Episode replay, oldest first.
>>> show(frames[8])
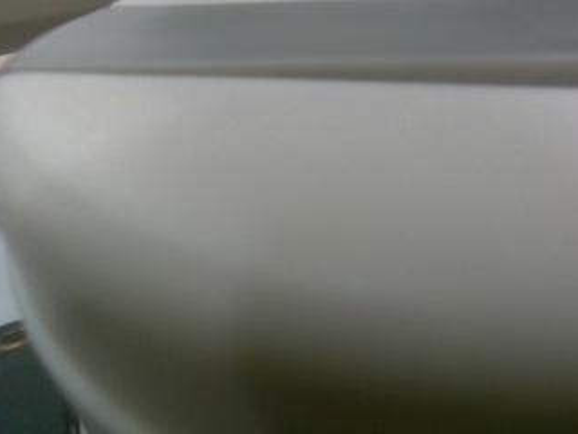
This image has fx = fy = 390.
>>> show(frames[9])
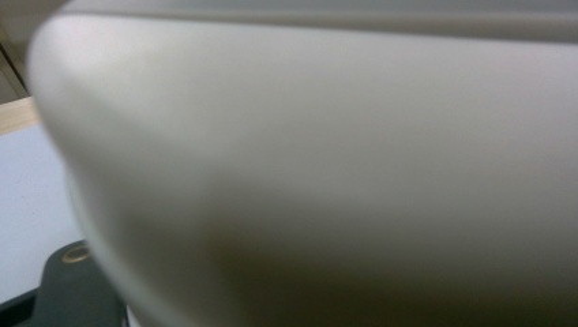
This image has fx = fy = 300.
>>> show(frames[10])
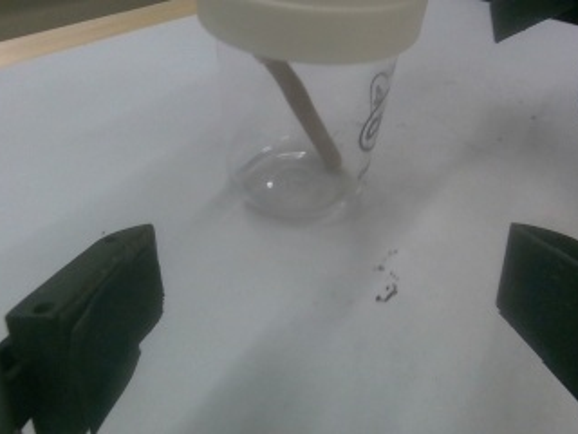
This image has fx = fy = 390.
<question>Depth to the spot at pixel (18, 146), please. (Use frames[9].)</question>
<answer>Roughly 19.6 cm.</answer>
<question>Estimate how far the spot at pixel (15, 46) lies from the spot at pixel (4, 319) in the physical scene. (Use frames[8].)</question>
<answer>144.8 cm or so.</answer>
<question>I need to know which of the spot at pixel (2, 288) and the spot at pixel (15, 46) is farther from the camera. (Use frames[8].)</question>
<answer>The spot at pixel (15, 46), it's more distant.</answer>
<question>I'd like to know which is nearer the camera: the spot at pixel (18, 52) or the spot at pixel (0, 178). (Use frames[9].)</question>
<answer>The spot at pixel (0, 178), it seems.</answer>
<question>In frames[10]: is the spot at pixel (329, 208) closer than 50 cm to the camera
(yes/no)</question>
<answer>Yes</answer>
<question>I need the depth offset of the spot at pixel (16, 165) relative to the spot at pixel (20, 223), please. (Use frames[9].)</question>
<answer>Depth difference is 3.3 cm.</answer>
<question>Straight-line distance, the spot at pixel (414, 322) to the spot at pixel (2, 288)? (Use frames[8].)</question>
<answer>About 17.3 cm apart.</answer>
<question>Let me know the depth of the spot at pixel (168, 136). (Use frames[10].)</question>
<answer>The spot at pixel (168, 136) sits about 23.6 cm away.</answer>
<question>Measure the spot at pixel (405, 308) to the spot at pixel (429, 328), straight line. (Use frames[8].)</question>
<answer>~0.4 cm</answer>
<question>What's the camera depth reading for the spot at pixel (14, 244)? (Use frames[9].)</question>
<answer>The spot at pixel (14, 244) sits about 14.0 cm away.</answer>
